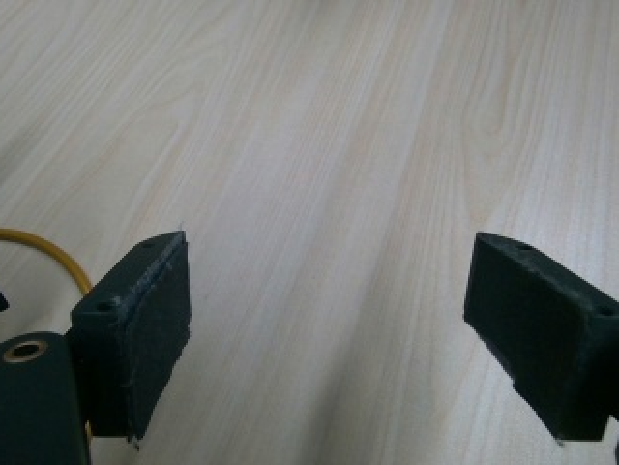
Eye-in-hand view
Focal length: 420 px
Operator: How far off is point x=364, y=407 from whoever took this picture (inches)? Digits only.
Robot: 6.0
Operator: Point x=382, y=310 and point x=144, y=212: which is further from the camera?
Robot: point x=144, y=212
Operator: Is the camera more than 10 inches away from point x=207, y=146? Reply YES or NO.
Robot: NO.
Operator: At what distance from the camera does point x=612, y=93 appear (inches)? Digits only.
Robot: 8.5
Operator: Estimate the distance from the camera to point x=47, y=121. In inches, please. Digits only.
Robot: 9.3
Operator: camera to point x=113, y=363 distance pls
In inches, please. Digits only.
Robot: 2.6
Operator: Please compute the straight-line distance between point x=382, y=310 and point x=144, y=212. In inches, please. Digits only.
Robot: 4.8
Operator: Measure the straight-line distance from point x=364, y=407 to point x=47, y=121. In inches, please. Digits only.
Robot: 9.1
